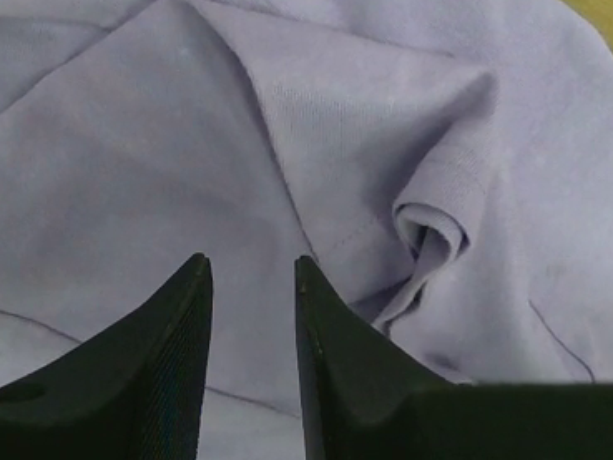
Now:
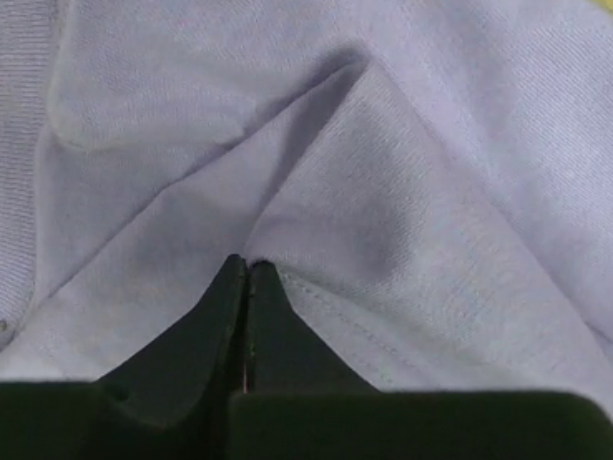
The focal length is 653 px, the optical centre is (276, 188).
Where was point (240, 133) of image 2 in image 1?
[123, 17]
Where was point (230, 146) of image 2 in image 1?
[120, 29]
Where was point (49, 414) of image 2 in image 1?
on the gripper
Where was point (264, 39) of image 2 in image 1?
out of view
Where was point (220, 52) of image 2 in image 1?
out of view
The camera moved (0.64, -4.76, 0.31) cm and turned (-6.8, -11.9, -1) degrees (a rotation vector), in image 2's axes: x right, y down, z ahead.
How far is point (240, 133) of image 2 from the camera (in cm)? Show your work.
Same point in image 1: (123, 17)
Lens distortion: small
Corrected for the turn = (123, 17) rotated by (6.8, 11.9, 1) degrees = (262, -65)
Disparity in y = -65 - 133 = -198 px
Pixels from centre = -65 - 188 = -253 px
Depth = (focal length * move down - pixels from centre * move ahead) / disparity = (653 * (-4.76) - (-253) * 0.31) / (-198) = (-3108.28 - (-78.43)) / (-198) = -3029.85 / (-198) = 15.3 cm
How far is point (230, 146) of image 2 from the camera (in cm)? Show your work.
Same point in image 1: (120, 29)
Lens distortion: small
Corrected for the turn = (120, 29) rotated by (6.8, 11.9, 1) degrees = (259, -52)
Disparity in y = -52 - 146 = -198 px
Pixels from centre = -52 - 188 = -240 px
Depth = (focal length * move down - pixels from centre * move ahead) / disparity = (653 * (-4.76) - (-240) * 0.31) / (-198) = (-3108.28 - (-74.4)) / (-198) = -3033.88 / (-198) = 15.3 cm
